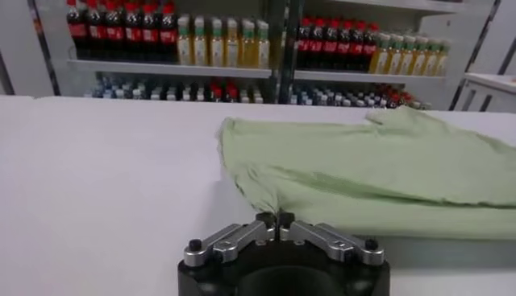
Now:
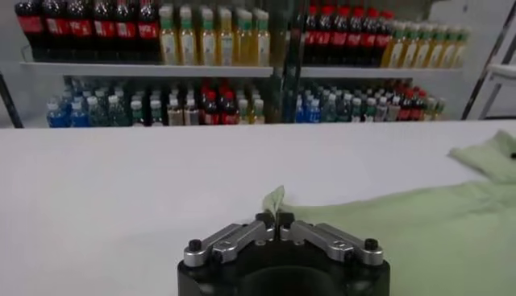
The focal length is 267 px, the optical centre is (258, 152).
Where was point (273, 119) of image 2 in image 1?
hidden
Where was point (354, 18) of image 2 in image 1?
[343, 30]
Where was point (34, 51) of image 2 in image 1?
[78, 52]
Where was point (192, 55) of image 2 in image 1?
[203, 58]
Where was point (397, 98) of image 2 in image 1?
[385, 101]
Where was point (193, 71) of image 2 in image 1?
[203, 71]
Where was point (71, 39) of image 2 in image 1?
[107, 42]
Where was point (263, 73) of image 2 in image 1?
[263, 75]
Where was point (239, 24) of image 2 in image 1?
[243, 33]
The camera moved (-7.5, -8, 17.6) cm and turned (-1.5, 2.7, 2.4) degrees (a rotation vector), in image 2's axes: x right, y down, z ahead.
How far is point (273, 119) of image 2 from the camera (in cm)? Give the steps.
Same point in image 1: hidden, so can't triangulate
Estimated depth ≈ 116.6 cm
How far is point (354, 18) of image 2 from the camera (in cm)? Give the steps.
Same point in image 1: (343, 30)
Lens distortion: small
Without the rotation = (343, 30) rotated by (1.5, -2.7, -2.4) degrees = (325, 20)
Shift in x = 325 - 354 = -29 px
Pixels from centre = 325 - 258 = 67 px
Depth = (focal length × move right - pixels from centre × move ahead) / shift = (267 × (-7.5) - 67 × 17.6) / (-29) = (-2002.5 - 1179.2) / (-29) = -3181.7 / (-29) = 109.7 cm
